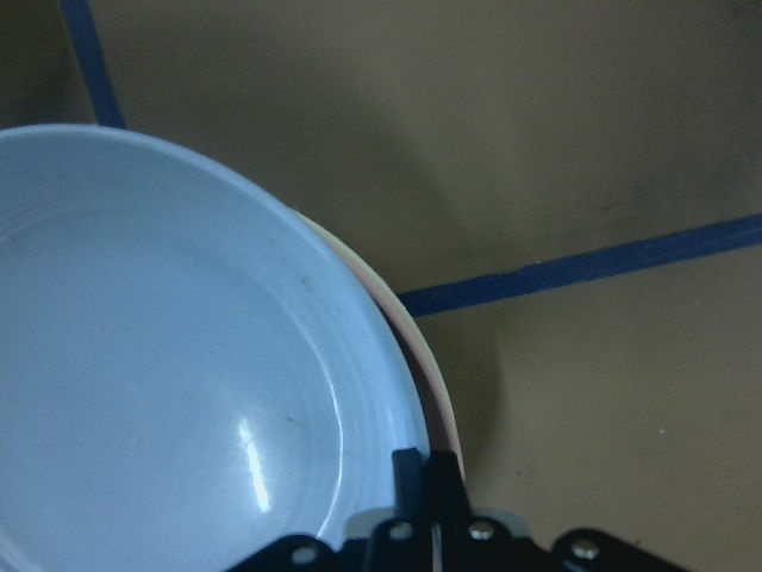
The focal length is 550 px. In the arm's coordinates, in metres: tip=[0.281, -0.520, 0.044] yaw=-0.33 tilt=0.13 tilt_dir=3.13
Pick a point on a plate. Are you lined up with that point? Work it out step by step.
Plate: at (210, 399)
Spot straight below the gripper: (428, 439)
Error right in the picture ≈ -0.078 m
Error up in the picture ≈ 0.012 m
Picture right, in the arm's axes = (cos(yaw), sin(yaw)) = (cos(-0.33), sin(-0.33)) = (0.946, -0.324)
Picture up, in the arm's axes = (-sin(yaw), cos(yaw)) = (0.324, 0.946)
Move = error right × picture right + error up × picture up = -0.078 × (0.946, -0.324) + 0.012 × (0.324, 0.946) = (-0.070, 0.037) m
Target = tip + move = (0.281, -0.520) + (-0.070, 0.037) = (0.211, -0.483) m
Length of the move = √((-0.070)² + 0.037²) = 0.079 m
Lined up (within 0.02 m)? 0.079 ≥ 0.02, so no
